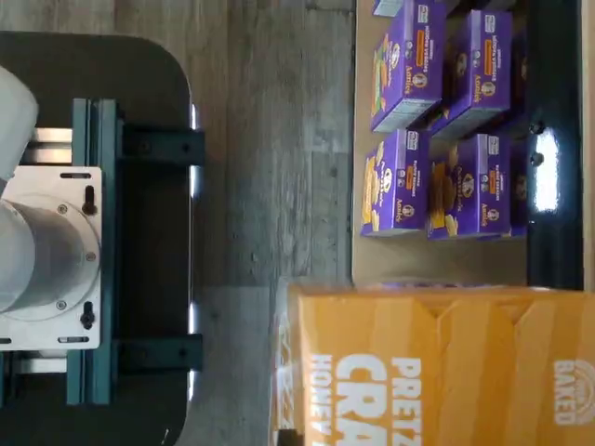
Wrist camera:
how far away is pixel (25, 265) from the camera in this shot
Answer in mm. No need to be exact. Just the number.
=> 435
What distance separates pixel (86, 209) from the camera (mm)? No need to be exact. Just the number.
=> 591
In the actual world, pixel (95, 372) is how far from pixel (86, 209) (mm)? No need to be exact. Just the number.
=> 171
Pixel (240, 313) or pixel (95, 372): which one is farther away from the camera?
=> pixel (240, 313)
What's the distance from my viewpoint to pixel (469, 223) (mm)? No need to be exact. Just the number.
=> 807
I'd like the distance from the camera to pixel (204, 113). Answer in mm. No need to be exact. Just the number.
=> 1020
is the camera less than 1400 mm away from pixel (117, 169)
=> yes
